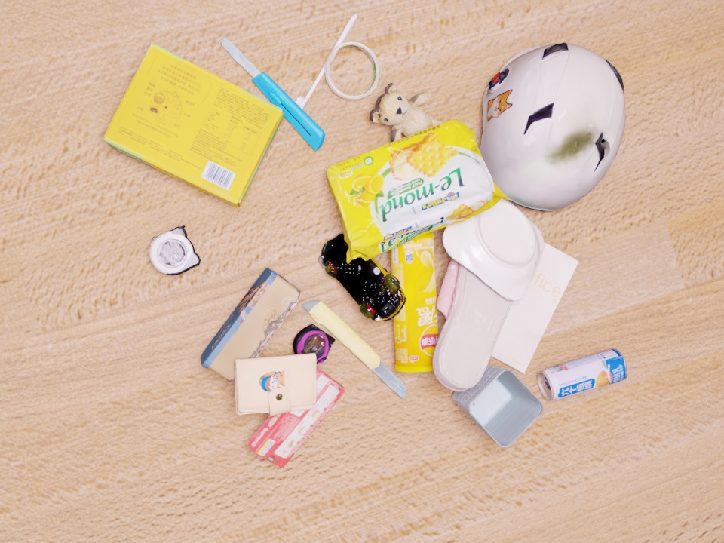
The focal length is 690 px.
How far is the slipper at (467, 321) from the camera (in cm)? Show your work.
Edge pixels: (482, 281), (451, 391)
Actual span parallel to the image plane ≈ 17.5 cm
Span in pixels = √((482 - 451)² + (391 - 281)²) = 114 px
Distance = focal length × actual span / span in pixels = 690 × 17.5 / 114 = 105.9 cm
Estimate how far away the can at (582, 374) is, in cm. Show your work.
Edge pixels: (539, 387), (625, 361)
Actual span parallel to the image plane ≈ 14.5 cm
Span in pixels = √((625 - 539)² + (387 - 361)²) = 90 px
Distance = focal length × actual span / span in pixels = 690 × 14.5 / 90 = 111.2 cm
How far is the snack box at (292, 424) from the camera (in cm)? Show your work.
Edge pixels: (328, 375), (262, 457)
Actual span parallel to the image plane ≈ 15.7 cm
Span in pixels = √((328 - 262)² + (457 - 375)²) = 105 px
Distance = focal length × actual span / span in pixels = 690 × 15.7 / 105 = 103.2 cm
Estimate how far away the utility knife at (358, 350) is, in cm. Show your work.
Edge pixels: (306, 301), (406, 390)
Actual span parallel to the image plane ≈ 20.7 cm
Span in pixels = √((406 - 306)² + (390 - 301)²) = 134 px
Distance = focal length × actual span / span in pixels = 690 × 20.7 / 134 = 106.6 cm
